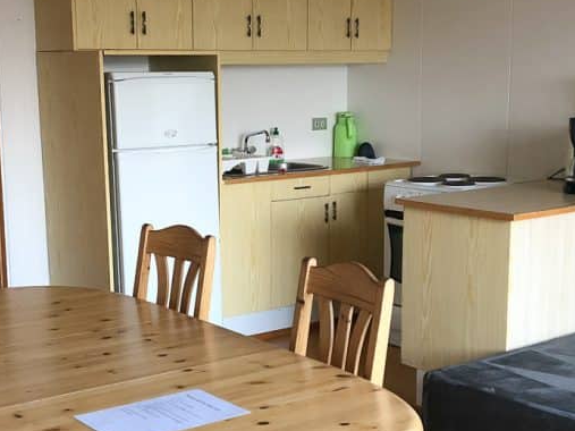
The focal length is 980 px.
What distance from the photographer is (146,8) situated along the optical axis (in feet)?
15.7

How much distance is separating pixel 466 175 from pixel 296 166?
0.97 m

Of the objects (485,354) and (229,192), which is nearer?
(485,354)

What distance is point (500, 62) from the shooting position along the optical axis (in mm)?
5318

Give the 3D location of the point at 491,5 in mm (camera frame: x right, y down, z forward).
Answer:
(1089, -1119, 5335)

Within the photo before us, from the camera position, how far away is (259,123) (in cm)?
580

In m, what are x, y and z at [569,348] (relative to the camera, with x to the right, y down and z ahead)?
(1.09, 0.51, 3.77)

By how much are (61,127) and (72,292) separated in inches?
68.5

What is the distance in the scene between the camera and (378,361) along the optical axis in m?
2.35

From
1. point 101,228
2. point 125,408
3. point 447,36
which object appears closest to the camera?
point 125,408

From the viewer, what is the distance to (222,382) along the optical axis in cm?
225

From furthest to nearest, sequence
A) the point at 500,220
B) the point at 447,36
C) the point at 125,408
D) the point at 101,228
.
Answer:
the point at 447,36, the point at 101,228, the point at 500,220, the point at 125,408

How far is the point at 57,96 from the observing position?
483cm

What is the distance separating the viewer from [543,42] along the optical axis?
5.10 meters

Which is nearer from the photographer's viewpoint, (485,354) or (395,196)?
(485,354)

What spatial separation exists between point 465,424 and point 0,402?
181cm

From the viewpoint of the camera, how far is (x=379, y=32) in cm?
585

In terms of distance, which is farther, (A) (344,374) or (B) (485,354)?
(B) (485,354)

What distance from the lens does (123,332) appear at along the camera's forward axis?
2.72m

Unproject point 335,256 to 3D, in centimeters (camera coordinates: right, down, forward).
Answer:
(27, 24, 562)

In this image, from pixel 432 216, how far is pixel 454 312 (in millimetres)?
398

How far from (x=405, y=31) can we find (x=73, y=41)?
2.12 meters

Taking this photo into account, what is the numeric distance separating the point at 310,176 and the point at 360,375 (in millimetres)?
3115
